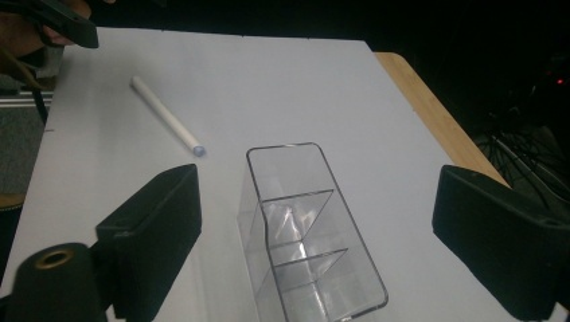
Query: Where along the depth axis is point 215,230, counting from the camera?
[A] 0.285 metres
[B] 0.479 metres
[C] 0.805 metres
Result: [A]
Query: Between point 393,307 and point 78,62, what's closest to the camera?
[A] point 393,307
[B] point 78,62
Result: [A]
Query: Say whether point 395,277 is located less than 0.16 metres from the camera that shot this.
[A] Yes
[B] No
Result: [B]
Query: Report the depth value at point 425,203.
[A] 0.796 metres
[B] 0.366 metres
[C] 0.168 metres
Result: [B]
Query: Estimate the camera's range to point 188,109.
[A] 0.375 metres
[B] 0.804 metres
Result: [A]
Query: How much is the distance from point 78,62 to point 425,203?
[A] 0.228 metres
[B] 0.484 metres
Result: [B]
